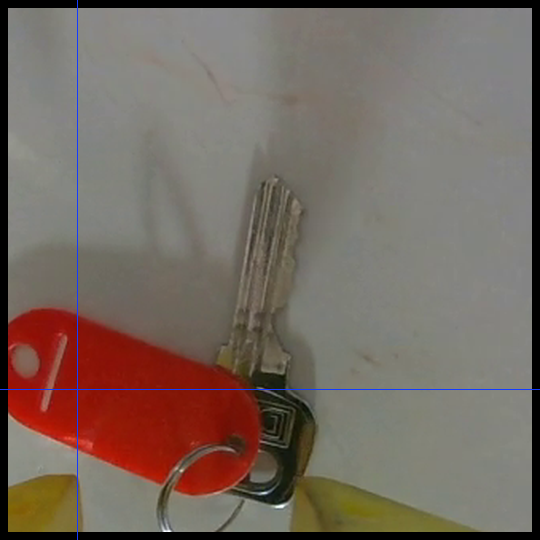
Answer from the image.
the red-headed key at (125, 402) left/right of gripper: left
